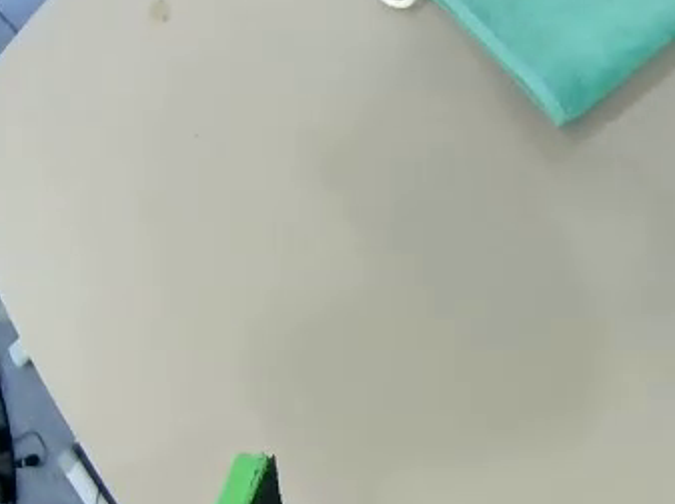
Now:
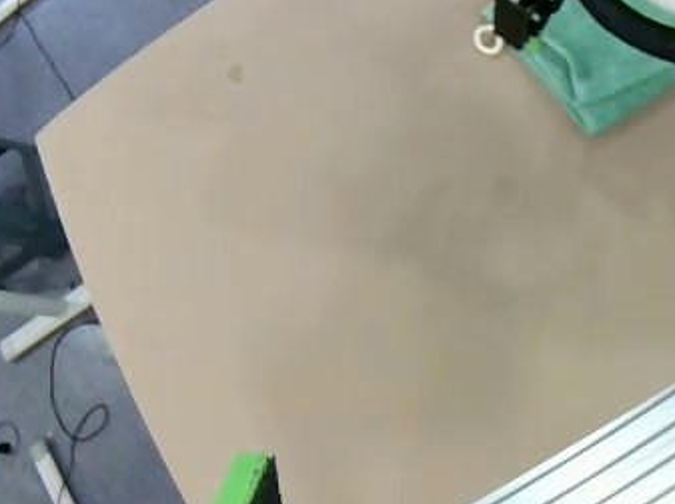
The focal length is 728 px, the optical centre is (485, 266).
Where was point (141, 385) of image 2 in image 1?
[106, 460]
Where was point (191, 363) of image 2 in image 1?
[162, 428]
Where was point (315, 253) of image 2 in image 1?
[304, 257]
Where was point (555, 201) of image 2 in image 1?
[656, 138]
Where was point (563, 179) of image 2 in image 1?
[664, 103]
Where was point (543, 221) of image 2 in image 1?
[641, 171]
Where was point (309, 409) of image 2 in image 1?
[329, 481]
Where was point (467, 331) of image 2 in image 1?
[545, 351]
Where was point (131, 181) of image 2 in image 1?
[49, 185]
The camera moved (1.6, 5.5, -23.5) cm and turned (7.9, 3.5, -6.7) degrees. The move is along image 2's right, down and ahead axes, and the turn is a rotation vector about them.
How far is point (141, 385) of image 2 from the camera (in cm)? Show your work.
In image 1: (106, 460)
Lens distortion: too large to triangulate
Depth ≈ 68.5 cm
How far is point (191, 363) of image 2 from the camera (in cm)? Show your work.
In image 1: (162, 428)
Lens distortion: too large to triangulate
Depth ≈ 68.3 cm
